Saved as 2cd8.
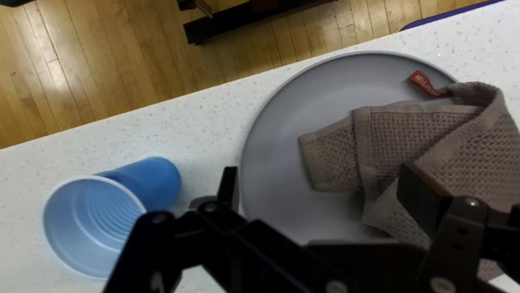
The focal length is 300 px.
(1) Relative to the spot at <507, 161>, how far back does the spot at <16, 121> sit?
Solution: 1033 millimetres
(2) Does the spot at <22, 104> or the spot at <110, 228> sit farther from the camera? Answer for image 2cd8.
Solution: the spot at <22, 104>
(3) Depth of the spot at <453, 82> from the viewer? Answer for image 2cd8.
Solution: 287 millimetres
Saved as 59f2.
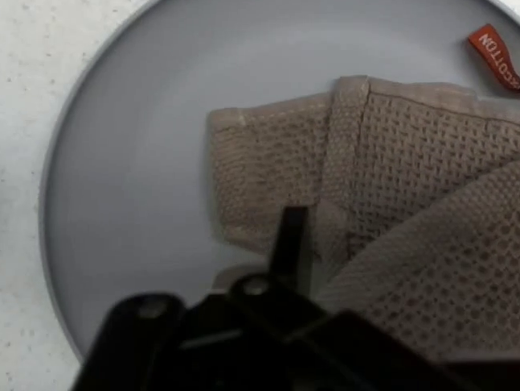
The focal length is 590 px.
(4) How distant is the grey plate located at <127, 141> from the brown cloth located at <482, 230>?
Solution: 168 millimetres
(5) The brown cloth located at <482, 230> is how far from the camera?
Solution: 208 millimetres
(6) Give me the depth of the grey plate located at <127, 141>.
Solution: 288 millimetres
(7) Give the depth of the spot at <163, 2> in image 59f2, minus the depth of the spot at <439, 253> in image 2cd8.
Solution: 183 millimetres
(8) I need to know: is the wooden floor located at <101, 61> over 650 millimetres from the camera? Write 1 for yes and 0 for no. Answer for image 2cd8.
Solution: 1
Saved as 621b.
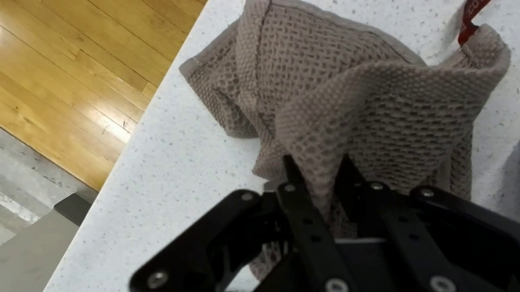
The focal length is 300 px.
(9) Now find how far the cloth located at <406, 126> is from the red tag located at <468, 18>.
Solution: 95 millimetres
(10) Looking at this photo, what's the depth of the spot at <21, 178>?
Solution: 1367 millimetres
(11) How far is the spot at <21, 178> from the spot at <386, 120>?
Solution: 1703 millimetres
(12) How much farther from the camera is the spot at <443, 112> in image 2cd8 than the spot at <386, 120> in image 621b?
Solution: 122 millimetres
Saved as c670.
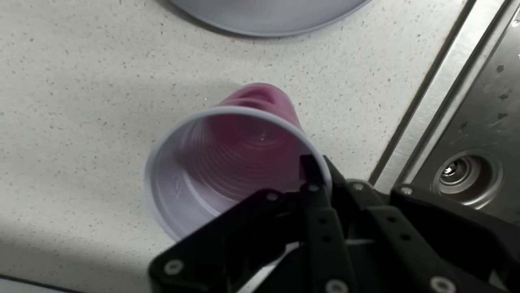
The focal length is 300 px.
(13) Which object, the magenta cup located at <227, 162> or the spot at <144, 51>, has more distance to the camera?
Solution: the spot at <144, 51>
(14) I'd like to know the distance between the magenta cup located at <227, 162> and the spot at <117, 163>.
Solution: 151 millimetres
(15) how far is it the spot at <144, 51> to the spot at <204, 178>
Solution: 142 millimetres
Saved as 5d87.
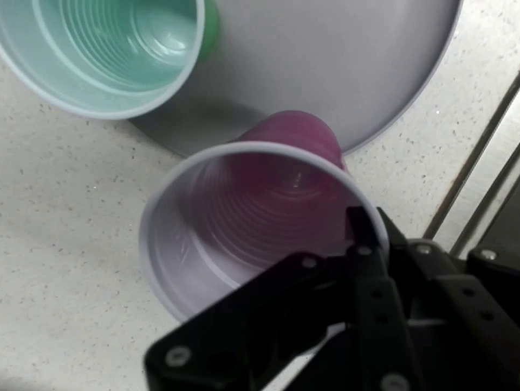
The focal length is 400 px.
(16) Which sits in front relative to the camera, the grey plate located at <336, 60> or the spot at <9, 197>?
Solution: the grey plate located at <336, 60>
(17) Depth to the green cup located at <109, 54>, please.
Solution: 239 millimetres
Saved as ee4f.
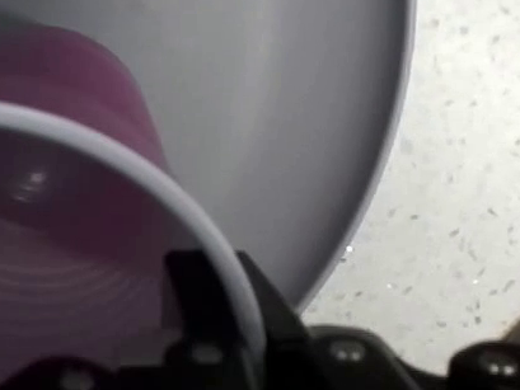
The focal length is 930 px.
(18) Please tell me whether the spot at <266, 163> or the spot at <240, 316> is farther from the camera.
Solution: the spot at <266, 163>
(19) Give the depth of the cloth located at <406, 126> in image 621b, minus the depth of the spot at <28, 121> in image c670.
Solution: -144 millimetres
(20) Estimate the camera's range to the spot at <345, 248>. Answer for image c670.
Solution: 82 millimetres
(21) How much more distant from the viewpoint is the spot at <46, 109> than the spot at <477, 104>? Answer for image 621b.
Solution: 1091 millimetres
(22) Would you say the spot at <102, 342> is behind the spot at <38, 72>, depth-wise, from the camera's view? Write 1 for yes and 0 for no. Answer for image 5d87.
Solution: 1
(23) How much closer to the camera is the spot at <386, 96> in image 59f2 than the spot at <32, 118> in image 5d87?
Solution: 67 millimetres
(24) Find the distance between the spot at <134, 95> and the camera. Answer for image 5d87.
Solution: 210 millimetres
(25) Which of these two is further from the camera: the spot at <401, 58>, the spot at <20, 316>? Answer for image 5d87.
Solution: the spot at <20, 316>
